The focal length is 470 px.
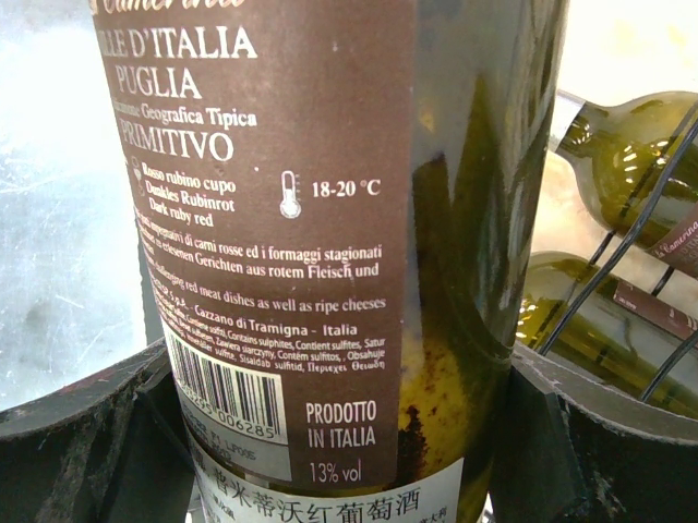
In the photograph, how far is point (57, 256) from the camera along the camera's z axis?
17.50 inches

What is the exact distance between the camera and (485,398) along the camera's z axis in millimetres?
84

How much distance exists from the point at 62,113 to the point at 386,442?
487 millimetres

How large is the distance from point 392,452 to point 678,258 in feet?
0.68

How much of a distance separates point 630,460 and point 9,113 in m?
0.58

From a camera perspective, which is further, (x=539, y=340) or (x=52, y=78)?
(x=52, y=78)

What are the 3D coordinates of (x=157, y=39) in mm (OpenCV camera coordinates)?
(-21, -25, 52)

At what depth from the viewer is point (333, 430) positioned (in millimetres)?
70

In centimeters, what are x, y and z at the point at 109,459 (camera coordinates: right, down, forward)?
(-4.1, 3.4, 8.0)

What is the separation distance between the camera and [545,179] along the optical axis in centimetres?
29.5

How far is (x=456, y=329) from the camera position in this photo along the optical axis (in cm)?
7.0

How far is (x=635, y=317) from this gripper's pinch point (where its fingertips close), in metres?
0.15

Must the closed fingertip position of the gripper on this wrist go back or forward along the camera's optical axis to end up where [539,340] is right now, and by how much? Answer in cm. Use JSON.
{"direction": "forward", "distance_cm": 7.8}

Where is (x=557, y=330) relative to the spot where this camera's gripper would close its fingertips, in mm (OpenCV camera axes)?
(100, 11, 70)

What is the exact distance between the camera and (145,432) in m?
0.09

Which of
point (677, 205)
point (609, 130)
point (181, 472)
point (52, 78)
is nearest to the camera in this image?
point (181, 472)

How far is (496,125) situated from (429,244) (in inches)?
0.69

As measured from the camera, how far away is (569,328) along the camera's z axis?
0.725 ft

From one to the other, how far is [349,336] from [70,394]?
5.9 centimetres

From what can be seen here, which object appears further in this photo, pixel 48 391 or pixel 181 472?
pixel 48 391

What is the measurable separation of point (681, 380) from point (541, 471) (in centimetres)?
15.9

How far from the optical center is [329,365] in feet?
0.21

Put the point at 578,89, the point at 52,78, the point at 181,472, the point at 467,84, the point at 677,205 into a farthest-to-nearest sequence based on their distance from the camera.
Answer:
the point at 52,78, the point at 578,89, the point at 677,205, the point at 181,472, the point at 467,84

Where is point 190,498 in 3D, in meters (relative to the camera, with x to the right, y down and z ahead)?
(-0.040, 0.060, 0.118)

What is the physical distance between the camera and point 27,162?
0.46 metres

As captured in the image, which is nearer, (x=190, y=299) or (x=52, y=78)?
(x=190, y=299)

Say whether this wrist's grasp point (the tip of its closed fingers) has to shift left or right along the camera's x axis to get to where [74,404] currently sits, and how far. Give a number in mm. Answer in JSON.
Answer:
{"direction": "left", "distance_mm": 45}
